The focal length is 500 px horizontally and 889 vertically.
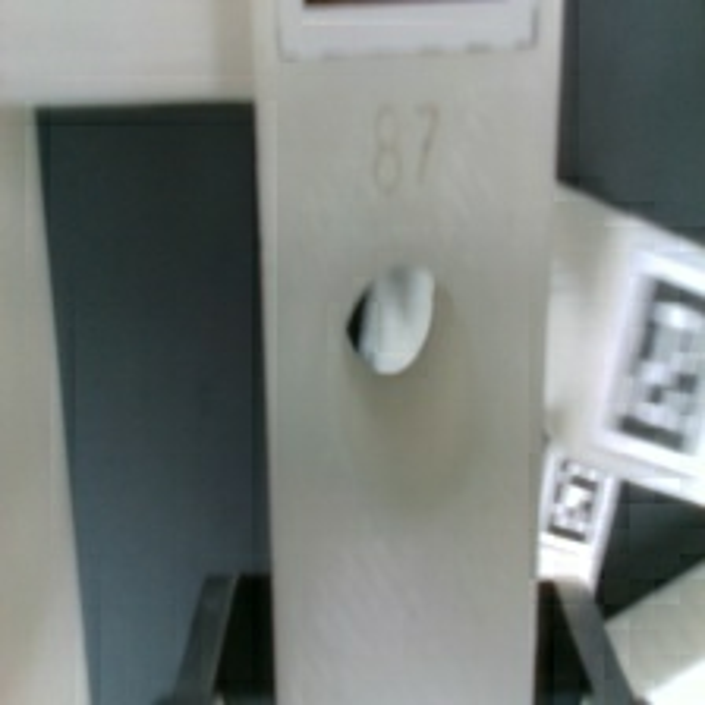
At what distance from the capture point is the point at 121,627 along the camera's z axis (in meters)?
0.213

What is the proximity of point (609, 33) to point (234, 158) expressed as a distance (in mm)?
144

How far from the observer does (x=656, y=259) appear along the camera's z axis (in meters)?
0.201

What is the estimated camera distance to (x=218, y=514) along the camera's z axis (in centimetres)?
20.9

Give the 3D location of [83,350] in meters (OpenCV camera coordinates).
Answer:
(-0.106, 0.001, 0.193)

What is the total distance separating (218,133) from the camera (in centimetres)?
18.3

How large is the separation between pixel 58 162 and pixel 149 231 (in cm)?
3.4

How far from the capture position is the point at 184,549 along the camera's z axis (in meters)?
0.210

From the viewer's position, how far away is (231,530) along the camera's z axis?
0.210m

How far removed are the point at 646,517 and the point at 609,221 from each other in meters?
0.081

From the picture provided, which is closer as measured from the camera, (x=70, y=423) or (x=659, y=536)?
(x=70, y=423)

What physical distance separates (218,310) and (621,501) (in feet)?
0.588

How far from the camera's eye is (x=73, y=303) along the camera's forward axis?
190 mm

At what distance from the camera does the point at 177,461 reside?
0.204 metres

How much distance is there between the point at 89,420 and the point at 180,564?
0.049 meters

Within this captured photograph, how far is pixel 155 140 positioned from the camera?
183 millimetres

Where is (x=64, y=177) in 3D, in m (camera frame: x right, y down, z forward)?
(-0.107, -0.035, 0.183)

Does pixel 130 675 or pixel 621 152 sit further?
pixel 130 675

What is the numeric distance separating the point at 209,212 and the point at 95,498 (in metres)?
0.082

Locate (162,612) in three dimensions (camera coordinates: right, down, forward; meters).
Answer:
(-0.084, 0.064, 0.214)

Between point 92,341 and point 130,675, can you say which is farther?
point 130,675
